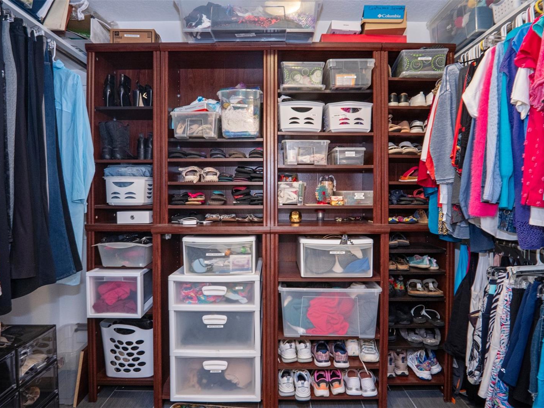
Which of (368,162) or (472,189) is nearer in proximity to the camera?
(472,189)

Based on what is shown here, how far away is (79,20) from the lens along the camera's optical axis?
2.06 meters

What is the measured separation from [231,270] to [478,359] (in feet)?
4.73

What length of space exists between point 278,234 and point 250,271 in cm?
30

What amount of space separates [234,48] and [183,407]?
2254 millimetres

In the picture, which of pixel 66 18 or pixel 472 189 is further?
pixel 66 18

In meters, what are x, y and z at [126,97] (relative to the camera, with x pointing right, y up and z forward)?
(-0.98, 0.72, 2.21)

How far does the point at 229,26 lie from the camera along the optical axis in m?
1.95

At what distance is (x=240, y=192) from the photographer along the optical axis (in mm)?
2241

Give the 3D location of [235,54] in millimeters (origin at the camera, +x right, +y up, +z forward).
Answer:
(-242, 994, 2178)

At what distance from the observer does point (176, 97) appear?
2.39 m

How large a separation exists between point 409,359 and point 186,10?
2692 millimetres

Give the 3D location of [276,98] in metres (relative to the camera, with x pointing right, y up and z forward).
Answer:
(0.03, 0.66, 2.04)

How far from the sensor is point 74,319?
8.41 ft

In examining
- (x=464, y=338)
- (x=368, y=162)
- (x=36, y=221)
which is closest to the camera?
(x=36, y=221)

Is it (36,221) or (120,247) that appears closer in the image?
(36,221)

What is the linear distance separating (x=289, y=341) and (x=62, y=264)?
1.44 m

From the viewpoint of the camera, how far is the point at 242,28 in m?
1.95

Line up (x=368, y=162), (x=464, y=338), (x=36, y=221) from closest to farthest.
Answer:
1. (x=36, y=221)
2. (x=464, y=338)
3. (x=368, y=162)

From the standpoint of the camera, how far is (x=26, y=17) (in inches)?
69.8

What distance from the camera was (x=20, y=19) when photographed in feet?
4.97

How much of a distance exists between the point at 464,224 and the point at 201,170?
163 cm

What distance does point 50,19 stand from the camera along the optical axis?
1987mm
